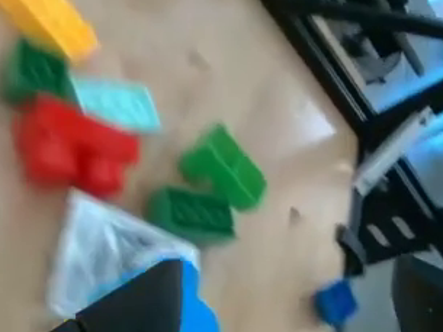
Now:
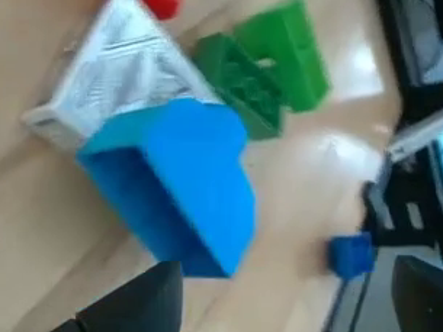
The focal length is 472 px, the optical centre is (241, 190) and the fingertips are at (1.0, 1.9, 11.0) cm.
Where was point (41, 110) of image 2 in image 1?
[45, 310]
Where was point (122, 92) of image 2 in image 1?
[98, 268]
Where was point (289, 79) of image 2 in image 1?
[229, 189]
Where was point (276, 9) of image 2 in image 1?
[204, 140]
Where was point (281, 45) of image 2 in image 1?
[213, 168]
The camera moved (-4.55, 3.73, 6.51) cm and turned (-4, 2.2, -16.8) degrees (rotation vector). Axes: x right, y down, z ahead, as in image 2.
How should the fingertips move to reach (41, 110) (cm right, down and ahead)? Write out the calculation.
In image 1: (45, 310)
Lens distortion: small
With the camera's turn undone = (45, 310) rotated by (4, -2.2, 16.8) degrees = (4, 213)
Disparity in y = 213 - 110 = 103 px
Pixels from centre = 213 - 190 = 23 px
Depth = (focal length * move down - pixels from centre * move ahead) / disparity = (472 * 3.73 - 23 * 6.51) / 103 = (1760.56 - 149.73) / 103 = 1610.83 / 103 = 15.6 cm
Right of the camera = (x - centre x) * depth / focal length = (41 - 241) * 15.6 / 472 = -6.6 cm
Down from the camera = (y - centre y) * depth / focal length = (110 - 190) * 15.6 / 472 = -2.6 cm
From the fingertips = (right, down, depth) - fingertips = (-6.6, -2.6, 15.6) - (1.0, 1.9, 11.0) = (-7.6, -4.5, 4.6) cm
Would the fingertips close on that exact spot? no
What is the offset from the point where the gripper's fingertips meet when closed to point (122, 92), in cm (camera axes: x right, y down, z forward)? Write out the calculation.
In image 1: (98, 268)
Lens distortion: small
With the camera's turn undone = (98, 268) rotated by (4, -2.2, 16.8) degrees = (67, 188)
Disparity in y = 188 - 92 = 96 px
Pixels from centre = 188 - 190 = -2 px
Depth = (focal length * move down - pixels from centre * move ahead) / disparity = (472 * 3.73 - (-2) * 6.51) / 96 = (1760.56 - (-13.02)) / 96 = 1773.58 / 96 = 18.5 cm
Right of the camera = (x - centre x) * depth / focal length = (122 - 241) * 18.5 / 472 = -4.7 cm
Down from the camera = (y - centre y) * depth / focal length = (92 - 190) * 18.5 / 472 = -3.8 cm
From the fingertips = (right, down, depth) - fingertips = (-4.7, -3.8, 18.5) - (1.0, 1.9, 11.0) = (-5.7, -5.7, 7.5) cm
Would the fingertips close on that exact spot? no
